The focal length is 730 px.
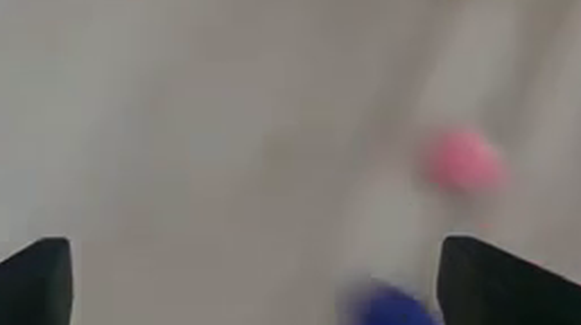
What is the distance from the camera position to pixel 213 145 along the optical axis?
0.333 meters

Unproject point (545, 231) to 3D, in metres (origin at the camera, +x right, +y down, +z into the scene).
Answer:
(0.123, 0.034, 0.377)

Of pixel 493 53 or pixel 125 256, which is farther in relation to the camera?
pixel 493 53

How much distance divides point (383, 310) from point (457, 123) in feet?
0.328

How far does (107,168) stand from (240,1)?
98 millimetres

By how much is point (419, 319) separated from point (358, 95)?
0.346 feet

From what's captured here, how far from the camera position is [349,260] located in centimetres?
35.0

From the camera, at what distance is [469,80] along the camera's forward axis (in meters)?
0.367

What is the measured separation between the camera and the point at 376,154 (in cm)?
35.4

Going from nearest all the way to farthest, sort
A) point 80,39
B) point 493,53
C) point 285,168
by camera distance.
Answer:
point 80,39 < point 285,168 < point 493,53

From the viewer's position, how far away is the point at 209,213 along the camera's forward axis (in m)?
0.333

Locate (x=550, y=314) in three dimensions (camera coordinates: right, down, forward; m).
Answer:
(0.028, 0.017, 0.084)

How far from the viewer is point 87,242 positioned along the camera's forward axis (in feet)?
1.043

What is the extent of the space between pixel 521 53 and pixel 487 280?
0.986 ft

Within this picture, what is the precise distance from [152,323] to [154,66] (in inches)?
4.58

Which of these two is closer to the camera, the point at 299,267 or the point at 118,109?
the point at 118,109

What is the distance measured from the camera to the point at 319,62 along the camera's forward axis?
34.7 centimetres

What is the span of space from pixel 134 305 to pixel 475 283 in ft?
0.813

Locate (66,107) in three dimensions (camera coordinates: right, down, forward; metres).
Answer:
(-0.100, -0.025, 0.316)

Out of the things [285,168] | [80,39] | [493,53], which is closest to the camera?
[80,39]

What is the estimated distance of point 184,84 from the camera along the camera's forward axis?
33.0 cm

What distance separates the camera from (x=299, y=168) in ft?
1.129

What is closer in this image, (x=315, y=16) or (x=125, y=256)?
(x=125, y=256)
